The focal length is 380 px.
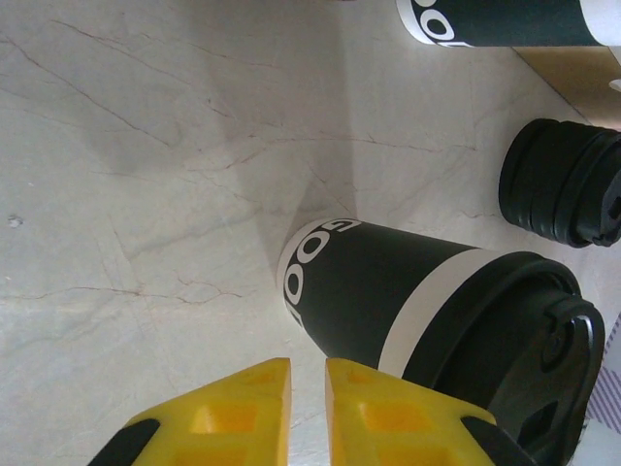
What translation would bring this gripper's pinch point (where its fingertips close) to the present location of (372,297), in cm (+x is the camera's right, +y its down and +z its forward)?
(2.3, -1.3, 4.3)

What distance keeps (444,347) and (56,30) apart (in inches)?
6.41

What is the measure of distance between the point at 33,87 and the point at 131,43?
3.8cm

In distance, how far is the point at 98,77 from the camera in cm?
14.1

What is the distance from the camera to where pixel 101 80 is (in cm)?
14.1

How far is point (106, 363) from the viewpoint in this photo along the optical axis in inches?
6.76

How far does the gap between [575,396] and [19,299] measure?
205 mm

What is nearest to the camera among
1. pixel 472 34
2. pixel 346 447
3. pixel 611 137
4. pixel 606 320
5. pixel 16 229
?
pixel 346 447

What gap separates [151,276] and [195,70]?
92 mm

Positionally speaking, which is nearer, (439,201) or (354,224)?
(354,224)

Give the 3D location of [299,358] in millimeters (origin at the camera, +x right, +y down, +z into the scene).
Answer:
(-4, 77, 236)

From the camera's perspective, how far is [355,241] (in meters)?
0.166

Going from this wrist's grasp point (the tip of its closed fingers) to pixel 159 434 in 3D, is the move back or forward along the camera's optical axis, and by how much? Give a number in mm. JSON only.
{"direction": "back", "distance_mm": 34}

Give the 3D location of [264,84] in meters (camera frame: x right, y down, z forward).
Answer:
(-0.019, -0.069, 0.176)

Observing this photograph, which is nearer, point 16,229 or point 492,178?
point 16,229

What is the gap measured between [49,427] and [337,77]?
212 millimetres

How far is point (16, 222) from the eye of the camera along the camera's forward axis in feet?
0.457

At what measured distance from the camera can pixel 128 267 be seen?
6.51 inches

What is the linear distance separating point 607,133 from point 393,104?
0.162m

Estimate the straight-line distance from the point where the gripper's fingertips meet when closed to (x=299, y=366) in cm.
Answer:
15.2

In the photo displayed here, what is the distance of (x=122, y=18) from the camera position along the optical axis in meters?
0.140

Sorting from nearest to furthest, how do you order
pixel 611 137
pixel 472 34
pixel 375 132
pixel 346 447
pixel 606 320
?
pixel 346 447 < pixel 472 34 < pixel 375 132 < pixel 611 137 < pixel 606 320

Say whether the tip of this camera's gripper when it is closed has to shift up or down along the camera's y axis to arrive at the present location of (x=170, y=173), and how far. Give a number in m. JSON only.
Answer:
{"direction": "up", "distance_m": 0.061}

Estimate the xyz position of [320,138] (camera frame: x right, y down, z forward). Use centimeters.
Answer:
(0.8, -5.0, 20.0)

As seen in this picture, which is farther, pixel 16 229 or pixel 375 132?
pixel 375 132

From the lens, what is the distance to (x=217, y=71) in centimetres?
16.3

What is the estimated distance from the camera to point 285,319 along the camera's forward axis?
0.221 m
